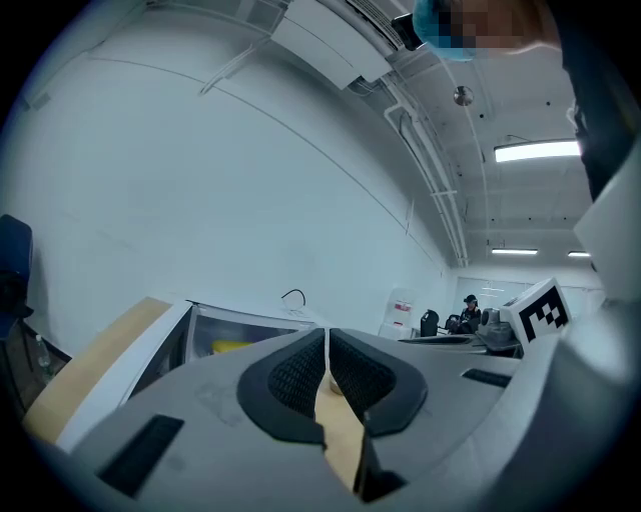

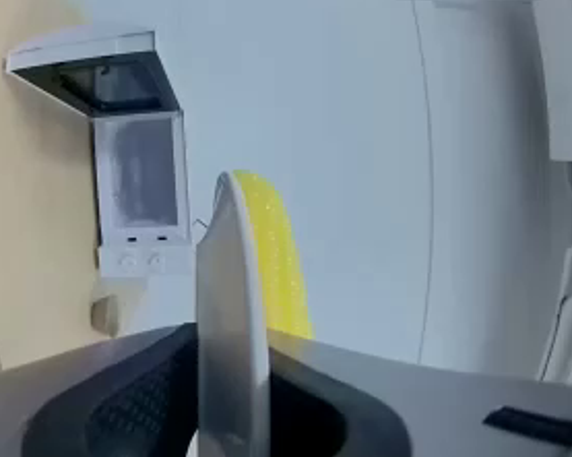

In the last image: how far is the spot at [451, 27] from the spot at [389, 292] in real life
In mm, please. 1274 mm
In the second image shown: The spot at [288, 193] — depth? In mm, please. 1251 mm
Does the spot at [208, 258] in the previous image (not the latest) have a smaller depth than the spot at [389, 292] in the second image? yes
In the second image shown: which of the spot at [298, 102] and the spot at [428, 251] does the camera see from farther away the spot at [428, 251]
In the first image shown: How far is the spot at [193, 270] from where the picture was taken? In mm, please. 592 mm
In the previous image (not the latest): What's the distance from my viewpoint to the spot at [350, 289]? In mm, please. 1219 mm
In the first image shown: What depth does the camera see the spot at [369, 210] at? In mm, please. 1361 mm
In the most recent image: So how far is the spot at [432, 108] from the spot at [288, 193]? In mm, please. 779 mm
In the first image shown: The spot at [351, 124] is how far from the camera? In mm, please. 1216 mm
